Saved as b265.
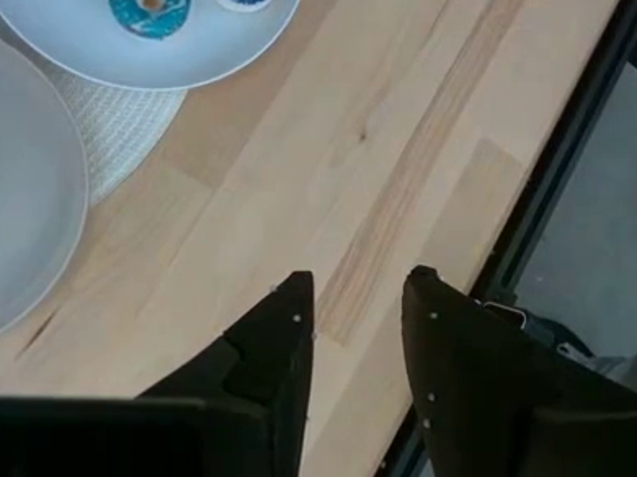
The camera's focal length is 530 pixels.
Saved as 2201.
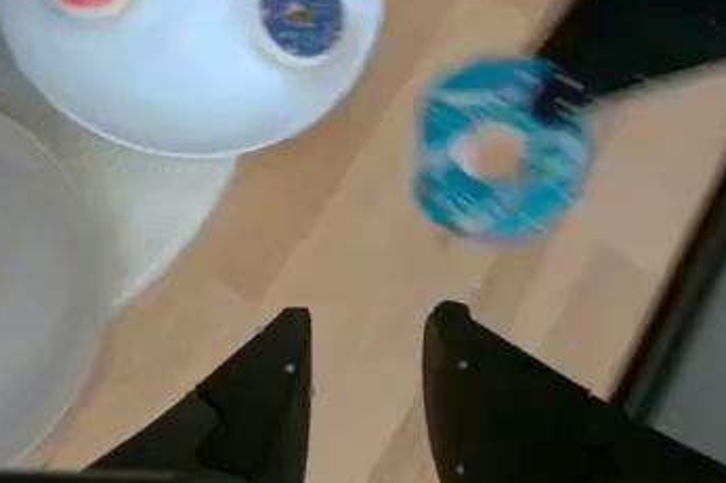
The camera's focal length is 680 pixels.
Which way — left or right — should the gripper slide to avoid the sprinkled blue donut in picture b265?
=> right
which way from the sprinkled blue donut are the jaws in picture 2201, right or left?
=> left
